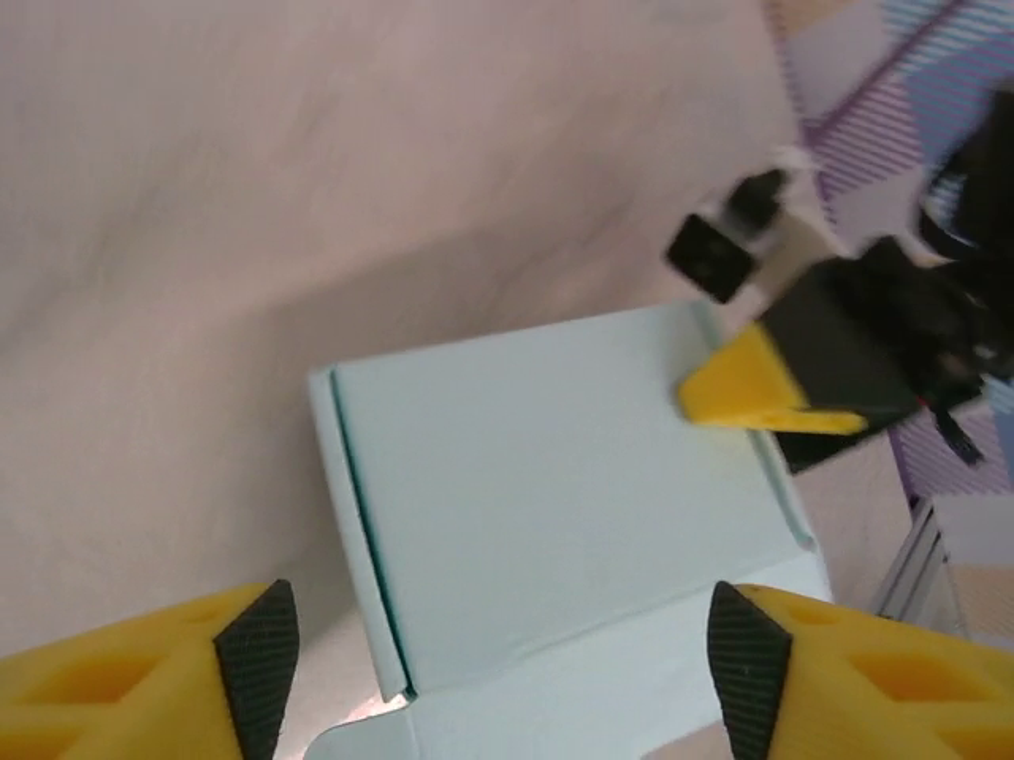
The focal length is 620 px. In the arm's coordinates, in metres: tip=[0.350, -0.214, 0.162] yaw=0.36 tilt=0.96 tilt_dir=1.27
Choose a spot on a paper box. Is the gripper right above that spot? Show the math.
Paper box: at (541, 523)
Going straight down, the gripper lands at: (201, 578)
Error right in the image ≈ 0.080 m
Error up in the image ≈ 0.017 m
Image right, in the arm's axes = (cos(yaw), sin(yaw)) = (cos(0.36), sin(0.36)) = (0.936, 0.352)
Image up, in the arm's axes = (-sin(yaw), cos(yaw)) = (-0.352, 0.936)
Move = error right * image right + error up * image up = 0.080 * (0.936, 0.352) + 0.017 * (-0.352, 0.936) = (0.069, 0.044) m
Goal = tip + move = (0.350, -0.214) + (0.069, 0.044) = (0.419, -0.170) m
Distance to move = sqrt(0.069^2 + 0.044^2) = 0.082 m
Lined up (within 0.02 m)? 0.082 >= 0.02, so no
